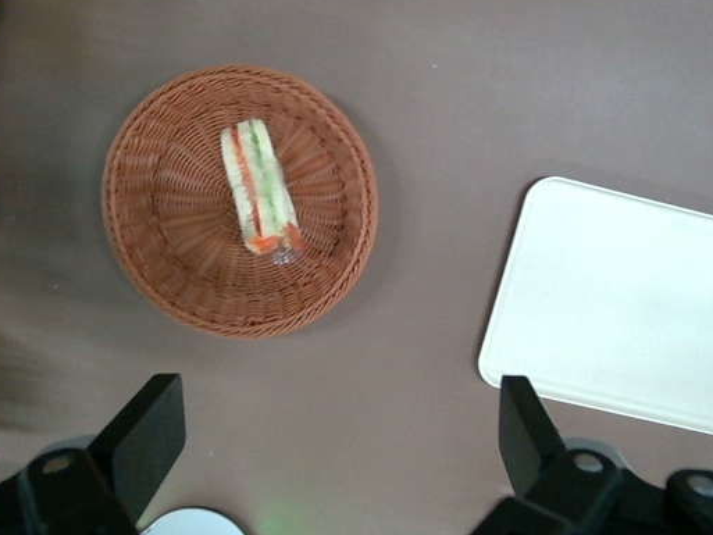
Is the left half of the image free of the part of the cream tray near column 652, row 306? Answer: yes
Two boxes are each made to snugly fit one item, the sandwich or the round reddish-brown basket near column 174, row 229. Which box is made for the round reddish-brown basket near column 174, row 229, the smaller box or the bigger box? Answer: the bigger box
Suppose a life-size photo of the sandwich is scaled to the real-world size of the round reddish-brown basket near column 174, row 229. Does it get reduced? Answer: no
Starting at the middle of the photo, does the path to the cream tray near column 652, row 306 head away from or towards the right border? Answer: towards
